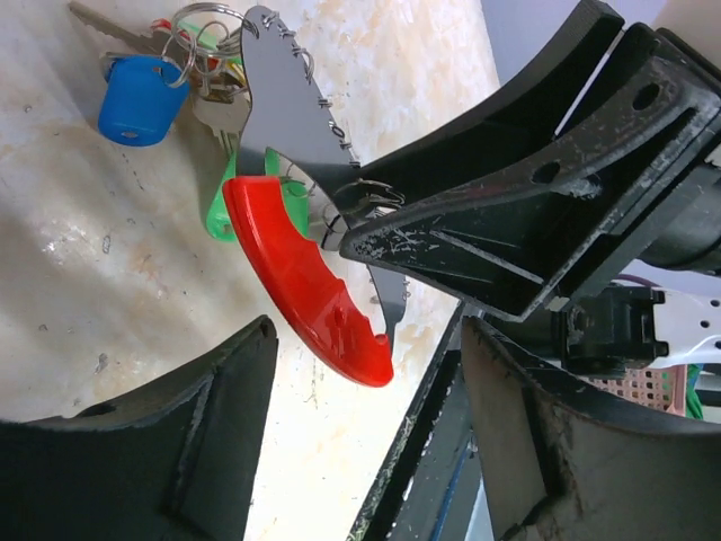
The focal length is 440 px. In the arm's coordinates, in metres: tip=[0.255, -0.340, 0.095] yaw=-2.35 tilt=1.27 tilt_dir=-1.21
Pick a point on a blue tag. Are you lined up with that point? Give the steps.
Blue tag: at (141, 107)
Spot straight below the gripper: (353, 328)
Error right in the picture ≈ -0.055 m
Error up in the picture ≈ 0.078 m
Picture right, in the arm's axes = (cos(yaw), sin(yaw)) = (cos(-2.35), sin(-2.35)) = (-0.703, -0.711)
Picture up, in the arm's axes = (-sin(yaw), cos(yaw)) = (0.711, -0.703)
Move = error right · picture right + error up · picture up = -0.055 · (-0.703, -0.711) + 0.078 · (0.711, -0.703) = (0.094, -0.016) m
Goal = tip + move = (0.255, -0.340) + (0.094, -0.016) = (0.349, -0.356) m
Distance to move = √(0.094² + (-0.016)²) = 0.095 m
Lined up (within 0.02 m)? 0.095 ≥ 0.02, so no
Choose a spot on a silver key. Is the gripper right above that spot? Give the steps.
Silver key: at (227, 117)
Spot straight below the gripper: (353, 328)
Error right in the picture ≈ -0.022 m
Error up in the picture ≈ 0.088 m
Picture right, in the arm's axes = (cos(yaw), sin(yaw)) = (cos(-2.35), sin(-2.35)) = (-0.703, -0.711)
Picture up, in the arm's axes = (-sin(yaw), cos(yaw)) = (0.711, -0.703)
Move = error right · picture right + error up · picture up = -0.022 · (-0.703, -0.711) + 0.088 · (0.711, -0.703) = (0.078, -0.046) m
Goal = tip + move = (0.255, -0.340) + (0.078, -0.046) = (0.333, -0.386) m
Distance to move = √(0.078² + (-0.046)²) = 0.091 m
Lined up (within 0.02 m)? 0.091 ≥ 0.02, so no
